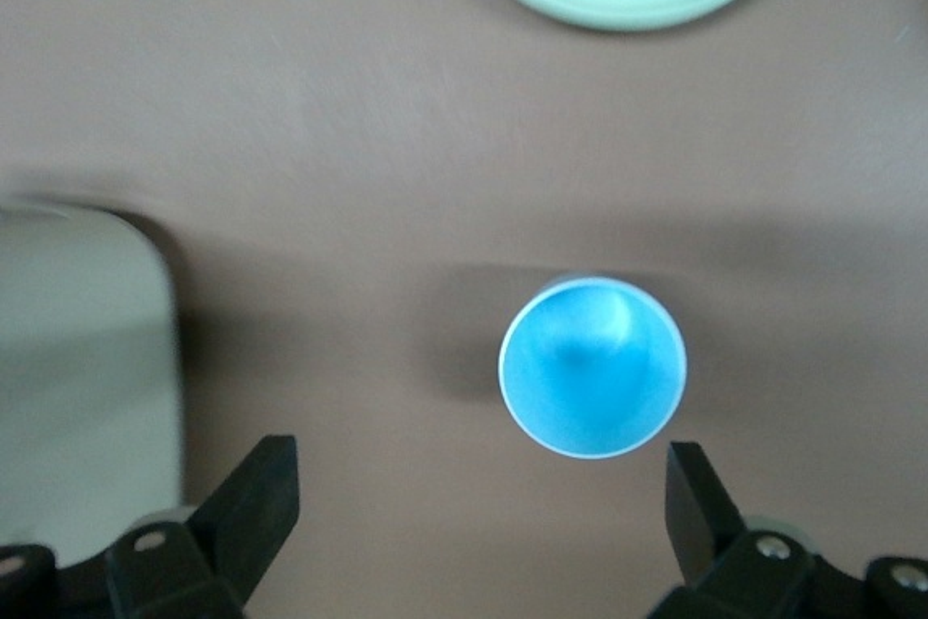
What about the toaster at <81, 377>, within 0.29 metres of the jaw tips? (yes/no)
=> yes
